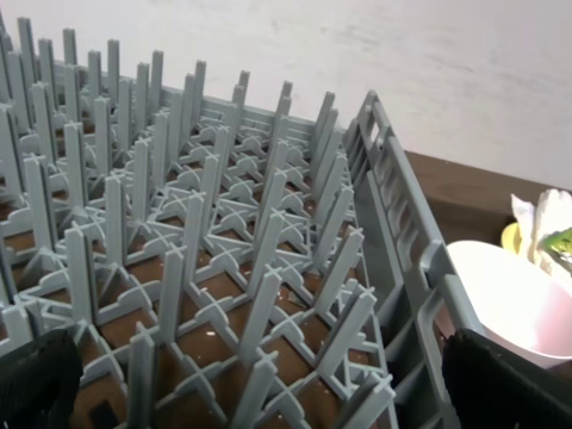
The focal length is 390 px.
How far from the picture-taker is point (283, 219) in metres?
0.246

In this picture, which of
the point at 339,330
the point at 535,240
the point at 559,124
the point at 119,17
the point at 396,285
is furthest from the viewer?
the point at 559,124

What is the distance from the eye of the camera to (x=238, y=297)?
28.1cm

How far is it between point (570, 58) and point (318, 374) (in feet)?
1.838

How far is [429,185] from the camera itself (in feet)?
1.803

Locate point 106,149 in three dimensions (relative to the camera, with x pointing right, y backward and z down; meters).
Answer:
(-0.163, -0.340, -0.059)

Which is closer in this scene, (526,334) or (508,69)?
(526,334)

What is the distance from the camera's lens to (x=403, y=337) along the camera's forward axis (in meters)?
0.259

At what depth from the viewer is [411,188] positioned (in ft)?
1.009

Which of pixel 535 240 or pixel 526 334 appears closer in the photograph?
pixel 526 334

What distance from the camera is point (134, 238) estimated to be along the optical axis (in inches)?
11.85

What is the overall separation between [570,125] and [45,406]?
2.358 ft

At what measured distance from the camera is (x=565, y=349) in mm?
303

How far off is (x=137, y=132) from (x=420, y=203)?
1.025ft

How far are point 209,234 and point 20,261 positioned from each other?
0.140m

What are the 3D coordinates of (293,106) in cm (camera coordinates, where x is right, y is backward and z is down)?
(1.1, -58.4, -16.2)

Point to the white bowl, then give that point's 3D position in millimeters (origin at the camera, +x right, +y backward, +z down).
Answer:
(522, 303), at (207, -353, 78)

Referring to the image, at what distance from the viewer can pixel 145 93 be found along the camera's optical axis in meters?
0.434
